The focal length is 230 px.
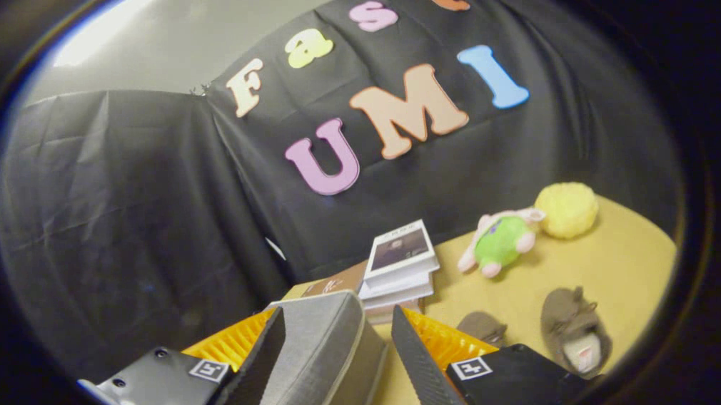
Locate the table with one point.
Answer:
[624, 268]

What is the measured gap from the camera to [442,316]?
1.291 feet

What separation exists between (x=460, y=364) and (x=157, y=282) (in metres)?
0.809

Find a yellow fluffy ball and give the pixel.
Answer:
(565, 209)

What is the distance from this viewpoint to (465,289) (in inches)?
17.42

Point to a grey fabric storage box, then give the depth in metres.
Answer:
(321, 365), 0.196 metres

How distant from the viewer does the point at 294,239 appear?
1104 millimetres

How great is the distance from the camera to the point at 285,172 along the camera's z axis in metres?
1.065

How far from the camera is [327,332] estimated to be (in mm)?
240

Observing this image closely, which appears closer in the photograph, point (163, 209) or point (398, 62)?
point (163, 209)

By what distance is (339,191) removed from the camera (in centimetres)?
99.6

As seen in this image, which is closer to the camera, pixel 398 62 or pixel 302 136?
pixel 398 62

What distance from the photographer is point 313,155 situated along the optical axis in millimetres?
992

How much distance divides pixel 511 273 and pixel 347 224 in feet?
2.378

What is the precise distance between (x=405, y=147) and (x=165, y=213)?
0.935 metres

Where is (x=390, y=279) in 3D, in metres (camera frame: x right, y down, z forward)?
(0.067, 0.192, 0.486)

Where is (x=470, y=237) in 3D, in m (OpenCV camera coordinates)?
(0.335, 0.116, 0.647)

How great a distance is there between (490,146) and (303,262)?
1032mm

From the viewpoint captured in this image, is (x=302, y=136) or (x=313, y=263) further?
(x=313, y=263)

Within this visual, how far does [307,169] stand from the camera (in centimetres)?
101.8
